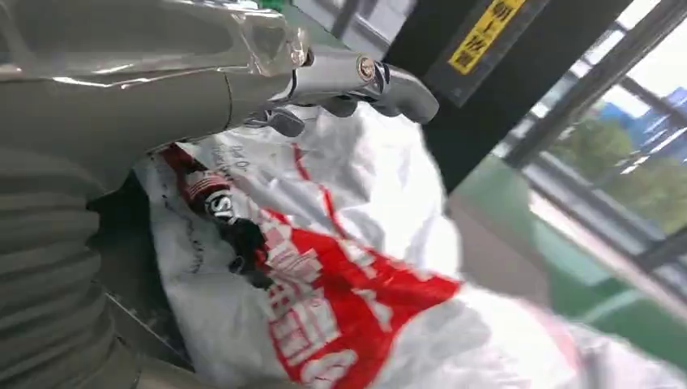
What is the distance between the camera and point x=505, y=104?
31.0 cm

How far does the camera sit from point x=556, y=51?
28.2 cm

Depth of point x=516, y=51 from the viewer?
29.2 cm

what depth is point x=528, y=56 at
29.0 cm

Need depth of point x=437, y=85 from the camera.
32.4 cm

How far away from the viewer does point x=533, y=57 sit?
28.9 cm

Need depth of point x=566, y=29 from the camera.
27.4 cm

